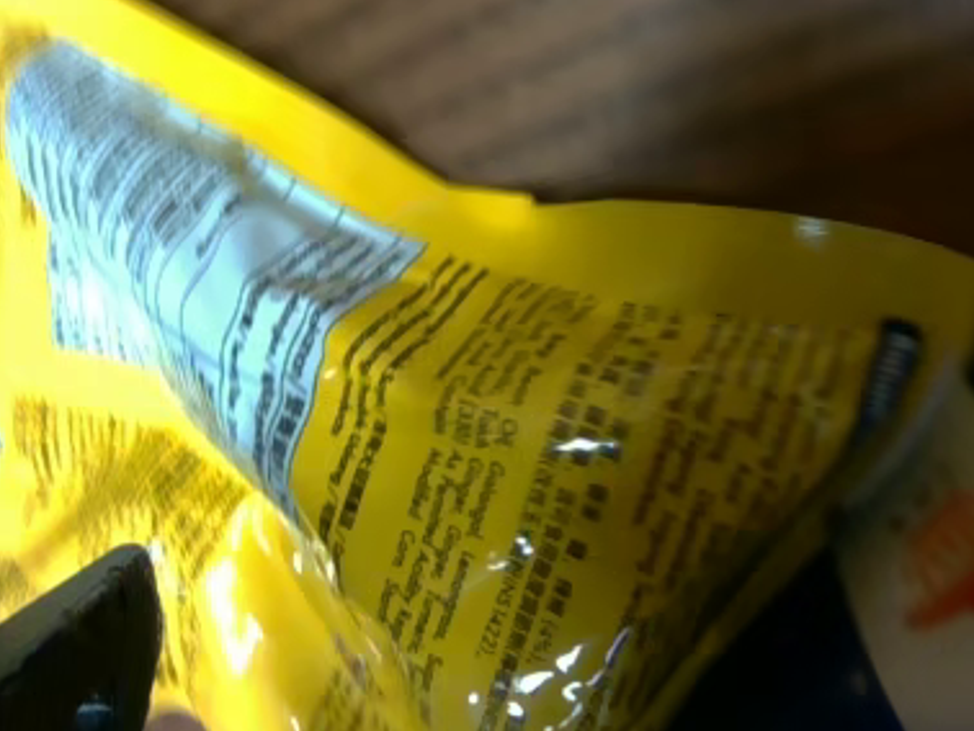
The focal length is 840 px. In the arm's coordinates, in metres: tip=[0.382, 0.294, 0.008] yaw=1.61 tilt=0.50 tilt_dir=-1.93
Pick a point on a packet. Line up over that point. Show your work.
Packet: at (480, 425)
Going straight down, the gripper lands at: (439, 596)
Gap right in the picture ≈ 0.007 m
Gap up in the picture ≈ 0.024 m
Picture right, in the arm's axes = (cos(yaw), sin(yaw)) = (cos(1.61), sin(1.61)) = (-0.039, 0.999)
Picture up, in the arm's axes = (-sin(yaw), cos(yaw)) = (-0.999, -0.039)
Move = gap right · picture right + gap up · picture up = 0.007 · (-0.039, 0.999) + 0.024 · (-0.999, -0.039) = (-0.024, 0.006) m
Goal = tip + move = (0.382, 0.294) + (-0.024, 0.006) = (0.358, 0.300) m
Distance to move = √((-0.024)² + 0.006²) = 0.025 m
Lined up already (within 0.02 m)? 0.025 ≥ 0.02, so no
